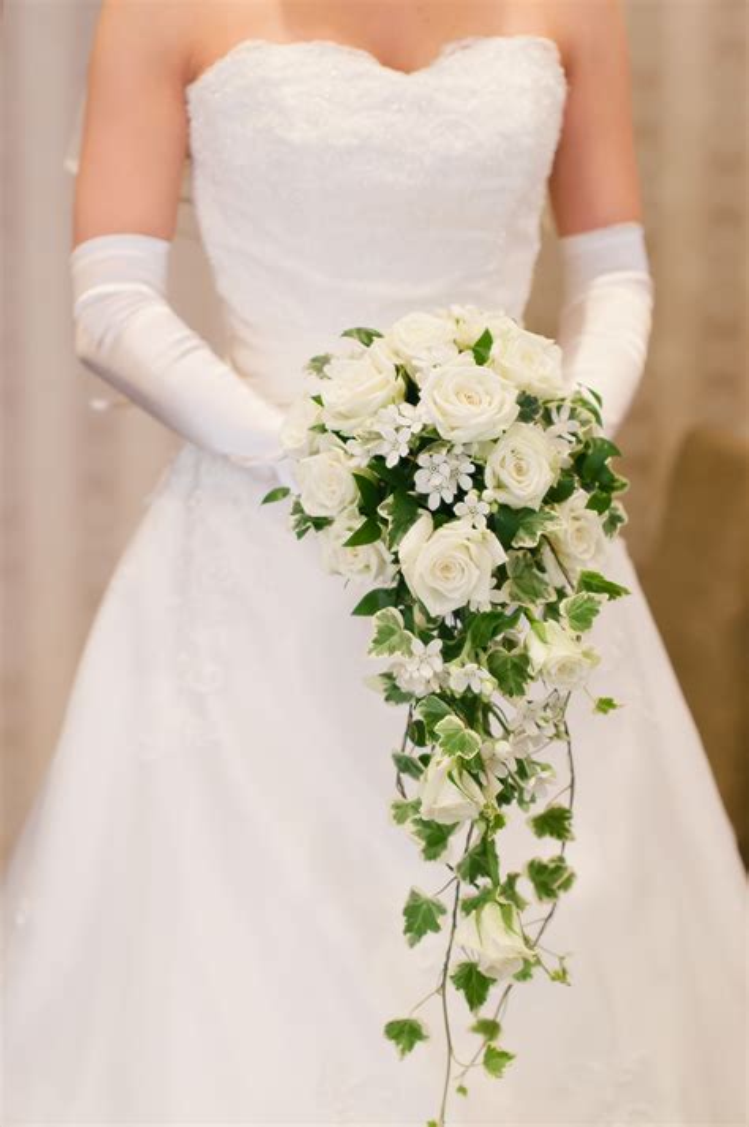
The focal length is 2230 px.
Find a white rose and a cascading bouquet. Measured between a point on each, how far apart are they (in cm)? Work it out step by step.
White rose: pixel (449, 563), depth ≈ 152.0 cm
Cascading bouquet: pixel (466, 615), depth ≈ 156.0 cm
Gap in the image plane ≈ 3.9 cm
Depth gap = 156.0 - 152.0 = 4.0 cm
Distance = √(gap in the image plane² + depth gap²) = √(3.9² + 4.0²) = 5.6 cm
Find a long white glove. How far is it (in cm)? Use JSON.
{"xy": [165, 351], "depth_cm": 182.9}
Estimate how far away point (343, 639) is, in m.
1.80
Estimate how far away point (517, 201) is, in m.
1.89
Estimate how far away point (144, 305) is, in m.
1.85
